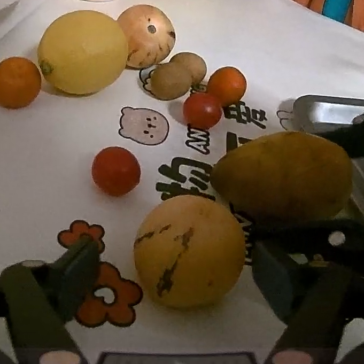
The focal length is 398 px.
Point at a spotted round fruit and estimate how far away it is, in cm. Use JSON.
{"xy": [146, 36], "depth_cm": 28.7}
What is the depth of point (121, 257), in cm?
17.4
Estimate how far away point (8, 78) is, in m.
0.22
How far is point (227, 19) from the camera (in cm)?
46.7
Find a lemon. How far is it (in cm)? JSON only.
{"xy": [82, 52], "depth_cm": 23.5}
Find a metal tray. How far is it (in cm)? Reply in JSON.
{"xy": [328, 106], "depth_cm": 32.5}
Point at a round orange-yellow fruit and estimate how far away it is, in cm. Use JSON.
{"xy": [189, 253], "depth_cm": 14.4}
